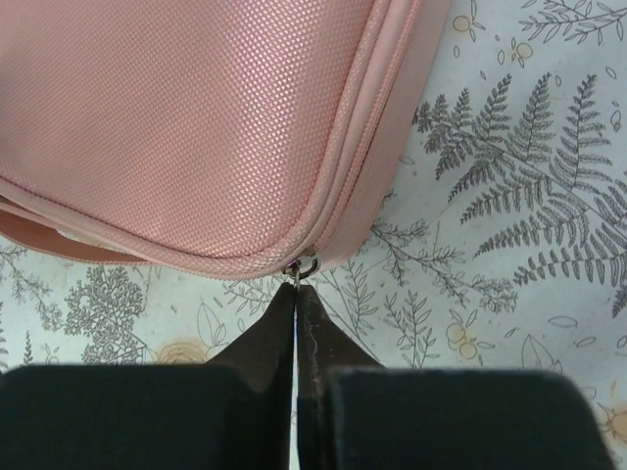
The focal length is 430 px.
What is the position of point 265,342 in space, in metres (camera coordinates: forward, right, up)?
(0.091, -0.011, -0.023)

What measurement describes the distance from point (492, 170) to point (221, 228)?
0.15 meters

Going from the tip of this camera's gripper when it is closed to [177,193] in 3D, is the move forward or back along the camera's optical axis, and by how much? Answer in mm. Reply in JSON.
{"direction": "back", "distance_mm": 26}

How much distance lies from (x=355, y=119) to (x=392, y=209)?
110mm

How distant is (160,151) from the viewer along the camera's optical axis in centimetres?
12.5

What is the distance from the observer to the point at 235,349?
0.09 m

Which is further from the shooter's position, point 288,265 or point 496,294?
point 496,294

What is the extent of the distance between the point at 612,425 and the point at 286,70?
216 millimetres

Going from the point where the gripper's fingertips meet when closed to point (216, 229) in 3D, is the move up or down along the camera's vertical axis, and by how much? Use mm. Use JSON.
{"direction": "up", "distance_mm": 22}

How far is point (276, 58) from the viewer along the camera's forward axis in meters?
0.11

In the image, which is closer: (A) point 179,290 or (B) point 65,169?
(B) point 65,169

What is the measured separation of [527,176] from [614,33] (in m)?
0.08

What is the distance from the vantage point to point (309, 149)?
11.7 centimetres

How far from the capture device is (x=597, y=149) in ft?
0.67

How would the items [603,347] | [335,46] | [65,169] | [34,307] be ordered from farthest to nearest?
[34,307], [603,347], [65,169], [335,46]

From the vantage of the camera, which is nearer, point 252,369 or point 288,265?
point 252,369

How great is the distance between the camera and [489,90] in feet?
0.71

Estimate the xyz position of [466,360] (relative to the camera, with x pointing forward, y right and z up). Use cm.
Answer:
(21.3, 7.6, -6.3)

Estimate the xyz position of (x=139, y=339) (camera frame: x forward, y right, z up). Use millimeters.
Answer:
(249, -104, -62)

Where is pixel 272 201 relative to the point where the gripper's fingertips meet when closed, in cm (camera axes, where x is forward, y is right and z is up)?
(-3.2, -0.5, 2.9)

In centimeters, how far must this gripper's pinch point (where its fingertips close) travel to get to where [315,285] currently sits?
8.1

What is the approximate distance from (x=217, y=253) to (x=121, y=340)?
6.60 inches

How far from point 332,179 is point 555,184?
5.65 inches

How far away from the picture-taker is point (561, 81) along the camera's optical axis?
0.687 feet

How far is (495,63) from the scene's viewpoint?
21.6 cm

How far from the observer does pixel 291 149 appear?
11.6 centimetres

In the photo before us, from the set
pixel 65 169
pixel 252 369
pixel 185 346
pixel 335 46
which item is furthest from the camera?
pixel 185 346
